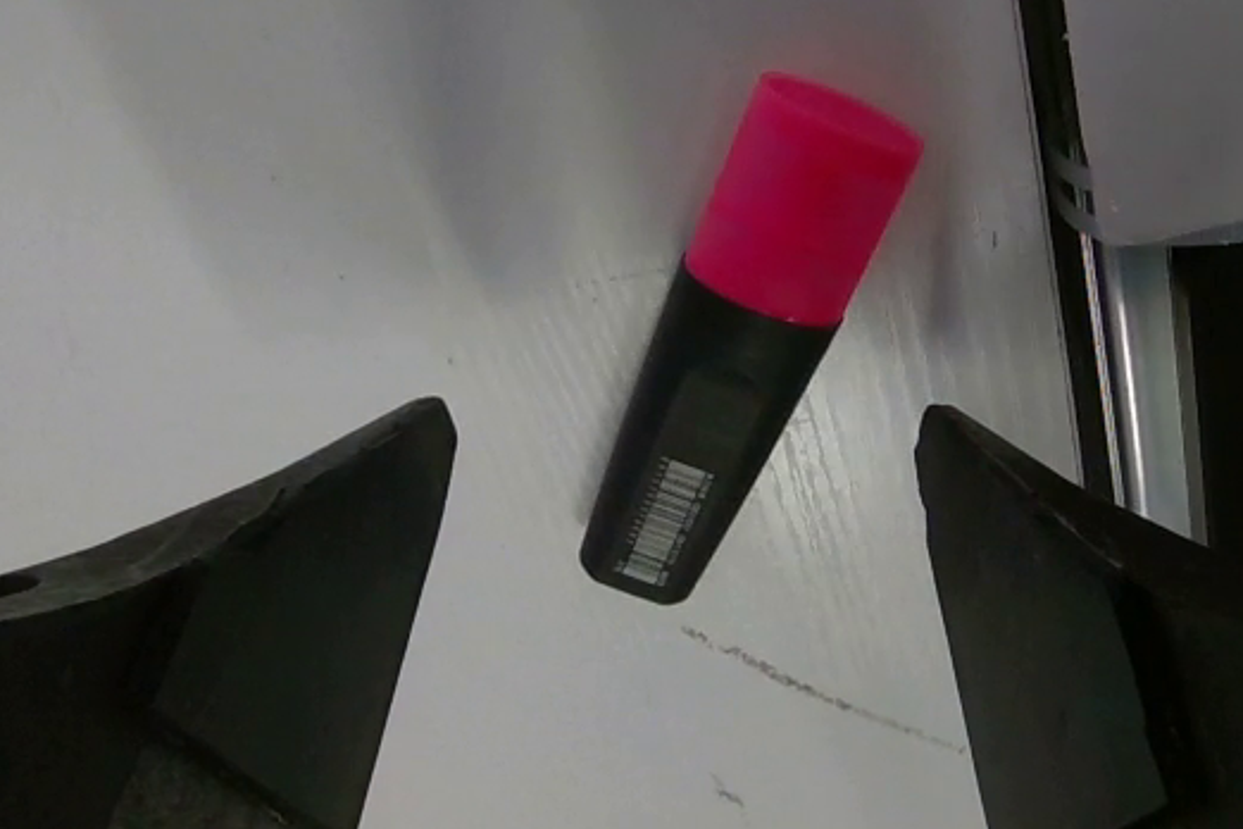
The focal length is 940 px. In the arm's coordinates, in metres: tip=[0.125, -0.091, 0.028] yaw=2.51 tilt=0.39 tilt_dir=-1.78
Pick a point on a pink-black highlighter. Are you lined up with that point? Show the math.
Pink-black highlighter: at (744, 368)
Going straight down, the gripper lands at: (689, 403)
Gap right in the picture ≈ 0.009 m
Gap up in the picture ≈ 0.009 m
Picture right, in the arm's axes = (cos(yaw), sin(yaw)) = (cos(2.51), sin(2.51)) = (-0.807, 0.590)
Picture up, in the arm's axes = (-sin(yaw), cos(yaw)) = (-0.590, -0.807)
Move = gap right × picture right + gap up × picture up = 0.009 × (-0.807, 0.590) + 0.009 × (-0.590, -0.807) = (-0.013, -0.002) m
Target = tip + move = (0.125, -0.091) + (-0.013, -0.002) = (0.112, -0.093) m
Length of the move = √((-0.013)² + (-0.002)²) = 0.013 m
Lined up (within 0.02 m)? 0.013 < 0.02, so yes
